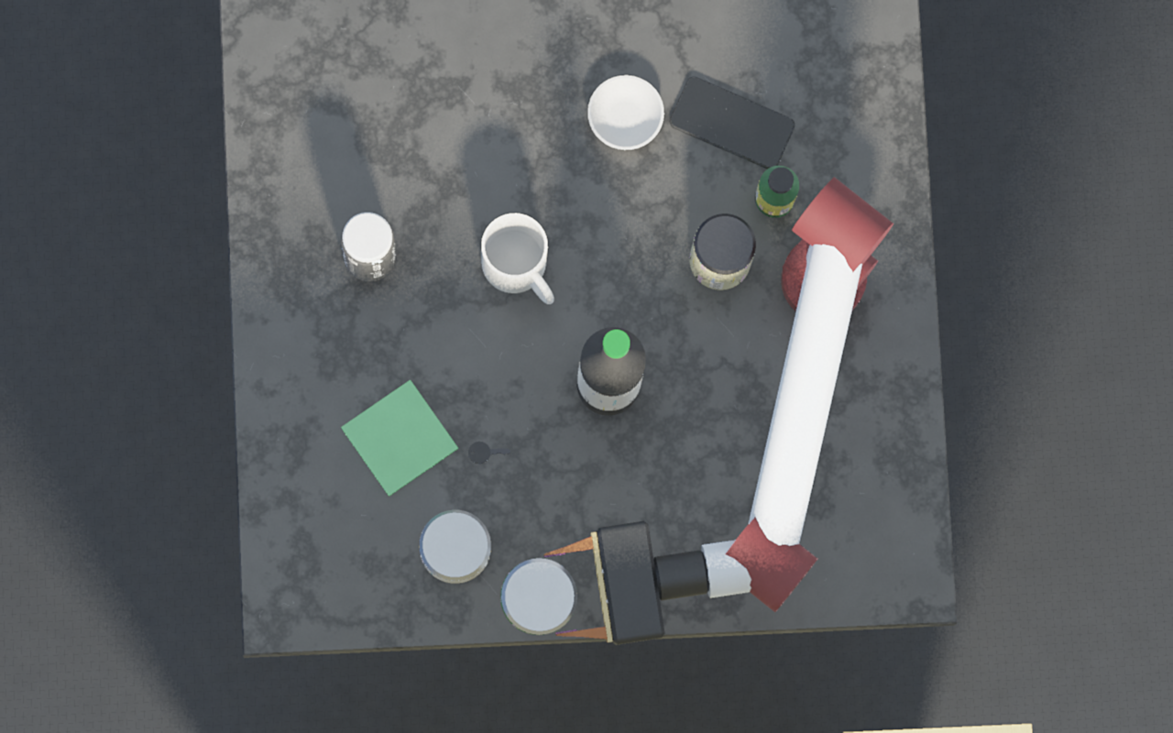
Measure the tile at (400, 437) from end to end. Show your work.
True size ≈ 10.1 cm
Opposite edges: (365, 462), (434, 413)
Apparent size = √((434 − 365)² + (462 − 413)²) = 85 px
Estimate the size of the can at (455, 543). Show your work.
True size ≈ 8.6 cm
Opposite edges: (455, 510), (455, 583)
Apparent size = 583 − 510 = 73 px
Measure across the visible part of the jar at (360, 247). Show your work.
True size ≈ 6.0 cm
Opposite edges: (343, 249), (394, 244)
Apparent size = √((394 − 343)² + (249 − 244)²) = 51 px
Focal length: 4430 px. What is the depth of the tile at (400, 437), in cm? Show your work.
Distance from the camera = focal length × true size / apparent size = 4430 × 10.1 / 85 = 526.4 cm
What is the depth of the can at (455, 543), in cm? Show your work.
Distance from the camera = focal length × true size / apparent size = 4430 × 8.6 / 73 = 521.9 cm
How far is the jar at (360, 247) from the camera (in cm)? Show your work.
Distance from the camera = focal length × true size / apparent size = 4430 × 6.0 / 51 = 521.2 cm
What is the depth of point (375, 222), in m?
5.234
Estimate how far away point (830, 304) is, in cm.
495.2
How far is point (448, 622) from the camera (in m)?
5.291
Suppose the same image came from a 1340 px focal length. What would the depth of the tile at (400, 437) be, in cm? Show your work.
Distance from the camera = focal length × true size / apparent size = 1340 × 10.1 / 85 = 159.2 cm
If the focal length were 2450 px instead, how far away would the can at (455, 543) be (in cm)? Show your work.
Distance from the camera = focal length × true size / apparent size = 2450 × 8.6 / 73 = 288.6 cm
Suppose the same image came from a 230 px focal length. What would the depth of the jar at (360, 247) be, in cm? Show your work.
Distance from the camera = focal length × true size / apparent size = 230 × 6.0 / 51 = 27.1 cm
